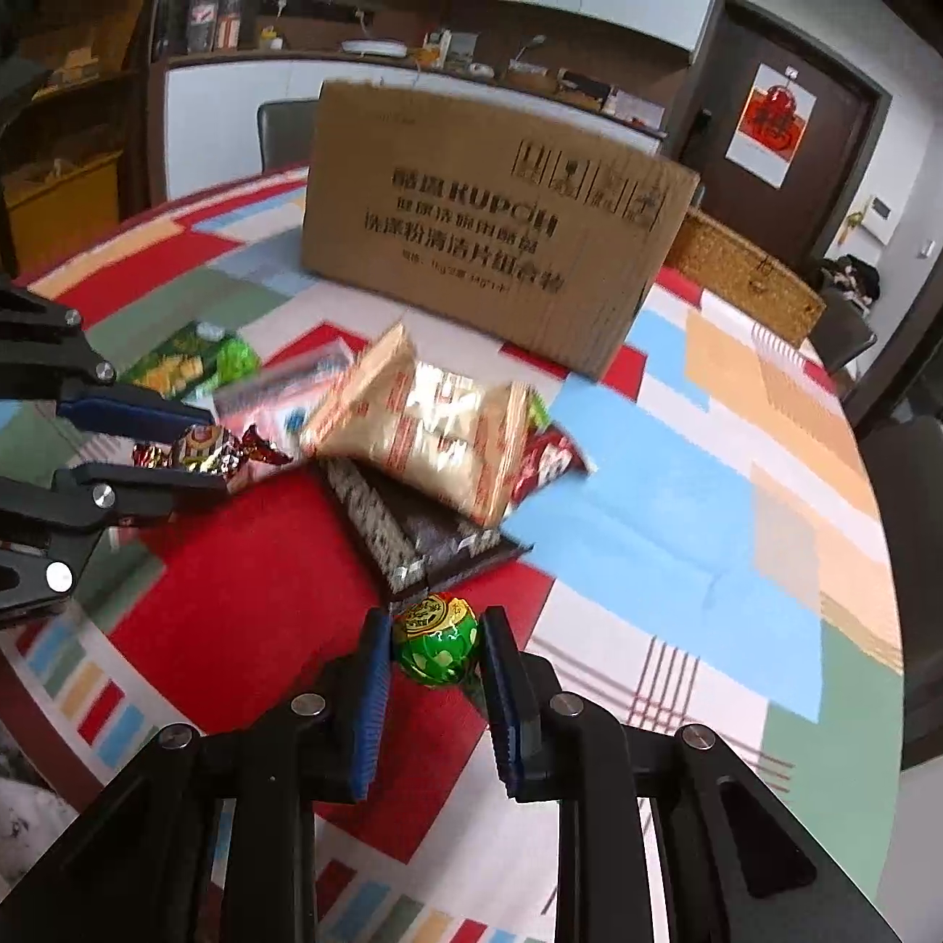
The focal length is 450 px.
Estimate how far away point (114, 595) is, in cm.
14.0
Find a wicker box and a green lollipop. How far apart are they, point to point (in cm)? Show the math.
Wicker box: pixel (747, 278), depth: about 45.9 cm
Green lollipop: pixel (434, 639), depth: about 10.8 cm
Offset across the image: about 56.0 cm
Depth offset = 45.9 - 10.8 = 35.1 cm
Distance = sqrt(offset across the image^2 + depth offset^2) = sqrt(56.0^2 + 35.1^2) = 66.1 cm
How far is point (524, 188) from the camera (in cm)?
19.8
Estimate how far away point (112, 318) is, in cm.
24.1
